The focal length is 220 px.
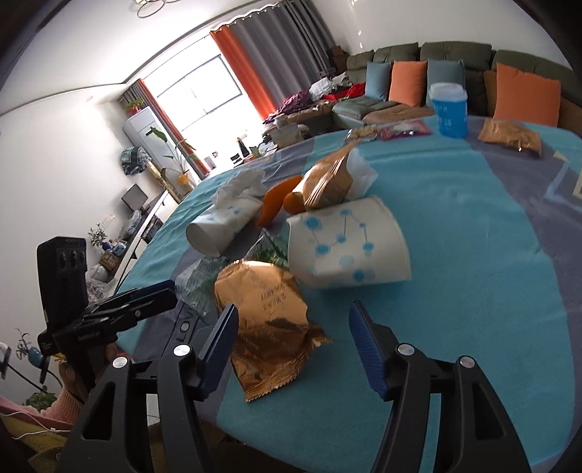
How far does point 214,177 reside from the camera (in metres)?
0.515

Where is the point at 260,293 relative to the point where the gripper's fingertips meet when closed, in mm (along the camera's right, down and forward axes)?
(-20, -11, 4)

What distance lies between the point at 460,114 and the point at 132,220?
2.852m

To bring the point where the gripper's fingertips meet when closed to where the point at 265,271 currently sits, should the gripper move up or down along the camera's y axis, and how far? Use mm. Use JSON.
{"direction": "up", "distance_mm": 24}

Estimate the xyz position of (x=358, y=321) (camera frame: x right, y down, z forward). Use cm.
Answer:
(3.0, 3.2, 9.8)

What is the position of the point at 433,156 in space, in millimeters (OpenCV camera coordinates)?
(169, -115, 212)

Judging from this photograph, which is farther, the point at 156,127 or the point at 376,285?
the point at 156,127

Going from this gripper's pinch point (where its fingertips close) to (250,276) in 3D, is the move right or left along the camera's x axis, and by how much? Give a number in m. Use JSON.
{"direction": "left", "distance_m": 0.029}

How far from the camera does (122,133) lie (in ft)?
7.949

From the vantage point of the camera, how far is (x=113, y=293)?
4.645ft

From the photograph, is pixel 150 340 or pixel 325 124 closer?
pixel 150 340

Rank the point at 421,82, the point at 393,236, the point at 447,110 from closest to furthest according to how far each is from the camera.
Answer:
the point at 393,236 → the point at 447,110 → the point at 421,82

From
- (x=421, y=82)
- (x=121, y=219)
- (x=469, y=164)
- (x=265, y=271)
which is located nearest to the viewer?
(x=265, y=271)

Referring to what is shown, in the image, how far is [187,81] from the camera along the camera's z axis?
2.784 metres

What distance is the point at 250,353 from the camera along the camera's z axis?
131 millimetres

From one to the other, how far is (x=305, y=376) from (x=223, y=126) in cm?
443.7

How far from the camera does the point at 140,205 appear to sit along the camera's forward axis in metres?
2.451

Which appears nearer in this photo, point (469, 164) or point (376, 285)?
point (376, 285)

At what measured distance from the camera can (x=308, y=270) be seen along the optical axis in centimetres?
13.5

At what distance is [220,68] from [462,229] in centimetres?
436.2

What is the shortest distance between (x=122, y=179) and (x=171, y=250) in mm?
3100

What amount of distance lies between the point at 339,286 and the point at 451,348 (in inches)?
3.16

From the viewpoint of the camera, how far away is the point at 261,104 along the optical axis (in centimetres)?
313.1

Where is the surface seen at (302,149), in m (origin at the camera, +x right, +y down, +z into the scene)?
(0.018, -0.188, 0.380)

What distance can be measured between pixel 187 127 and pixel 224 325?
14.762 feet

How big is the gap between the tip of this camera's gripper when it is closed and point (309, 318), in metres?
0.028

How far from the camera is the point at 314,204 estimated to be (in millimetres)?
159
